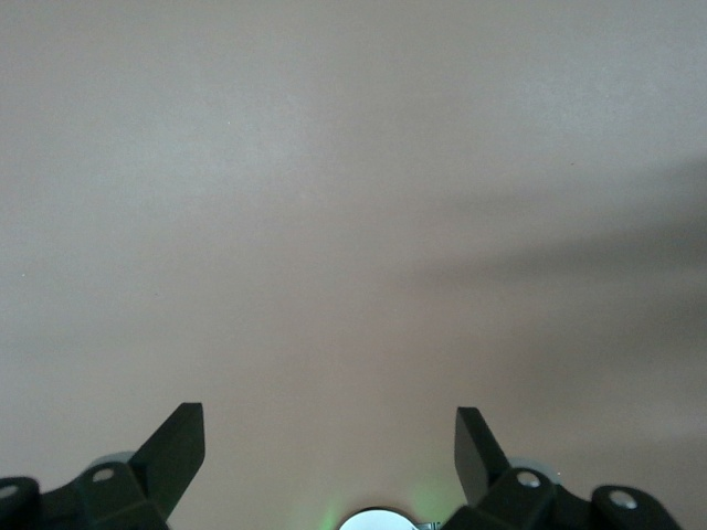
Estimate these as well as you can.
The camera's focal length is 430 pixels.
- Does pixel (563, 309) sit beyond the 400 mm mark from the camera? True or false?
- true
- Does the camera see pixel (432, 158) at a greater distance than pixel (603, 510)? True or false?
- true
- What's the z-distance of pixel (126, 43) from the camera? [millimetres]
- 552 mm
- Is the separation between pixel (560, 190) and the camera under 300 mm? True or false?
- false
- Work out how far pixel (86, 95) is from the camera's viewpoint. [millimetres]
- 567 mm
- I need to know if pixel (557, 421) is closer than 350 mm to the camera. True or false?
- false
